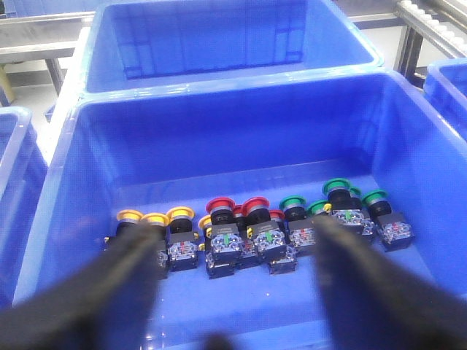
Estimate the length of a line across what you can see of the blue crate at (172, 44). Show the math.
True size ≈ 43.1 cm
Opposite edges: (86, 49), (367, 39)
Apparent size = √((367 - 86)² + (49 - 39)²) = 281 px
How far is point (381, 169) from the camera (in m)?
0.527
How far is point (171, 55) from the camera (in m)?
0.754
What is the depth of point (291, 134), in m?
0.529
